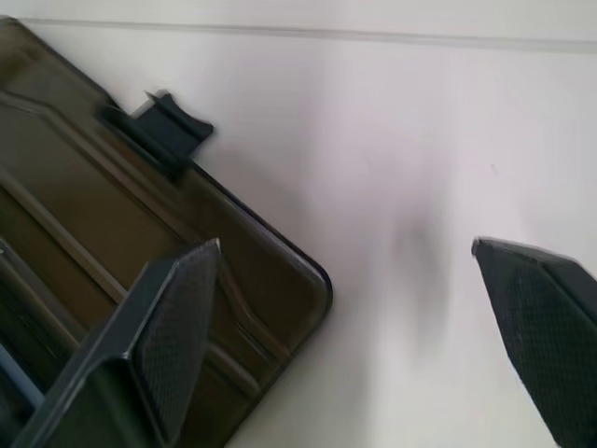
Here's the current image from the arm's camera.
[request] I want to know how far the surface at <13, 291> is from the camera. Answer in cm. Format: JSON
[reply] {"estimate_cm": 13.3}
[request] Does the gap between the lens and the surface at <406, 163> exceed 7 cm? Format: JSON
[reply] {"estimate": true}
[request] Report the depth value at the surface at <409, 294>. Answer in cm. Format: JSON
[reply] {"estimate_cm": 12.8}
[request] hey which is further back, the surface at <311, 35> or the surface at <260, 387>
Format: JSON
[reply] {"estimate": "surface at <311, 35>"}
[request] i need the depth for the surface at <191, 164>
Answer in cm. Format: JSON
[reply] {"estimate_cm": 15.1}
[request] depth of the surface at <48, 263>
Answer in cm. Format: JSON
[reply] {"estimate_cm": 13.9}
